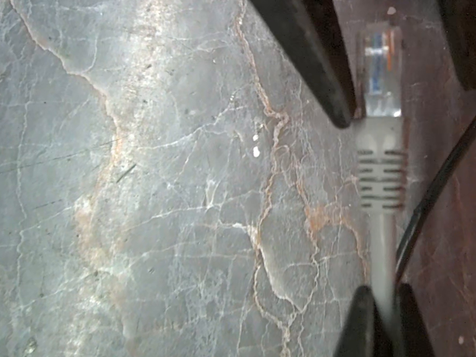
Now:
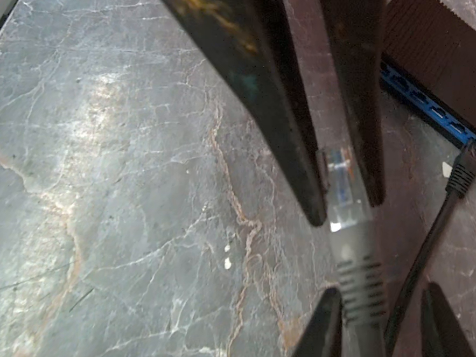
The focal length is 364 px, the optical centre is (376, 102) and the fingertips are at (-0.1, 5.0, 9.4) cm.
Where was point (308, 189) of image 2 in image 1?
[327, 84]
